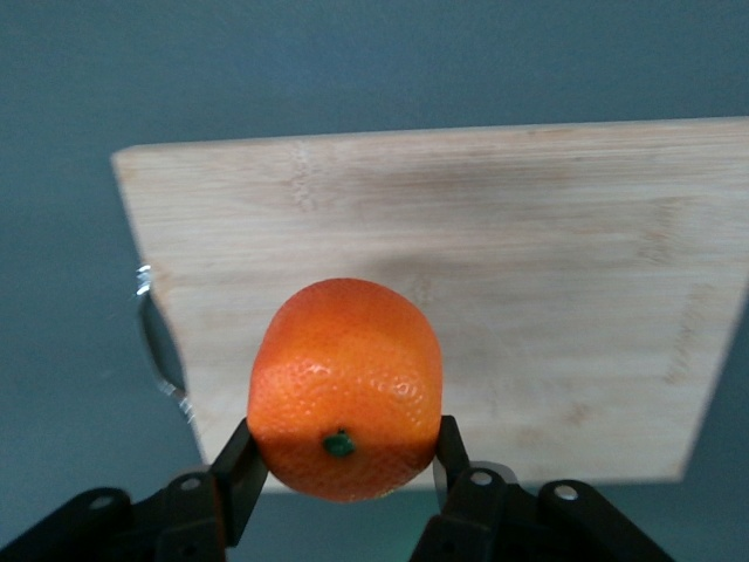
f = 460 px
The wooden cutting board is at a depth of 24.9 centimetres.
